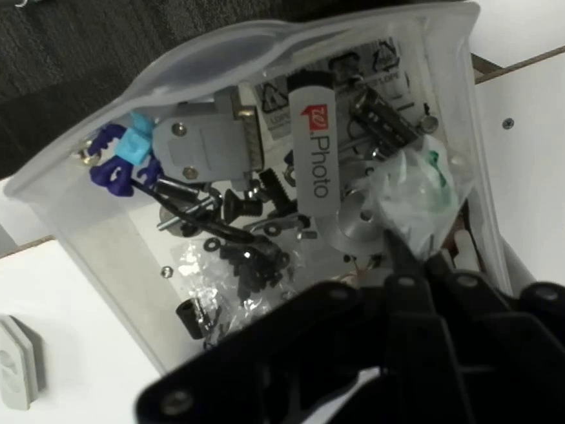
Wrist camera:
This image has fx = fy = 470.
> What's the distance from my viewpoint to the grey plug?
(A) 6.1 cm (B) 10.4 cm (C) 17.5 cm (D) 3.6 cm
(C)
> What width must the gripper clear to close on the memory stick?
1.6 cm
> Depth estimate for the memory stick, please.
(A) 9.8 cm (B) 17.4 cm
(B)
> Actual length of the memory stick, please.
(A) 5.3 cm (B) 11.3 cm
(A)
